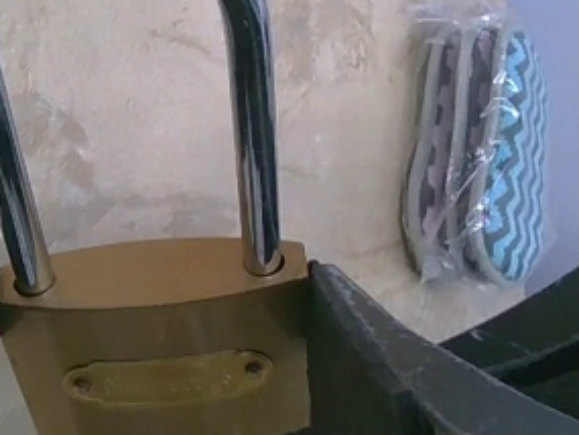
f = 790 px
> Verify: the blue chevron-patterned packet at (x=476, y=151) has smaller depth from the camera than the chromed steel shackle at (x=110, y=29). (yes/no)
no
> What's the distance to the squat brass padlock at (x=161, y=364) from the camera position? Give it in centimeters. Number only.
13.7
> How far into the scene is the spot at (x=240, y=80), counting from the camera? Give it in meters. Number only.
0.115
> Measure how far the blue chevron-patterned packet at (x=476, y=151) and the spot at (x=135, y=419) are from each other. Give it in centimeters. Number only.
33.3
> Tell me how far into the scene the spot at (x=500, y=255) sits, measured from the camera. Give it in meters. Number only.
0.440
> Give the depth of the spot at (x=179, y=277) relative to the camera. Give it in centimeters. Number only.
14.0
